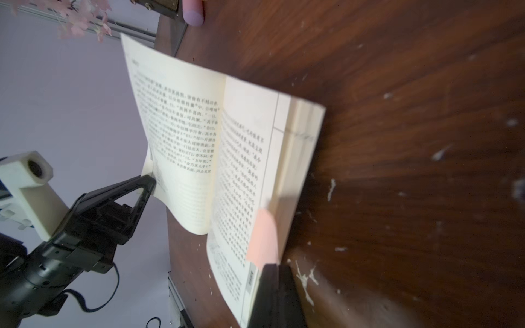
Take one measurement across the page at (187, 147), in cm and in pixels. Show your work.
Real size ≈ 19.0 cm
Opposite edges: (173, 58), (202, 233)
Size in pixels = sqrt((202 - 173)^2 + (233 - 58)^2) = 177 px
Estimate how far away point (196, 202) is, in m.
0.22
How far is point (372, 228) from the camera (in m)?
0.09
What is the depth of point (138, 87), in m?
0.19
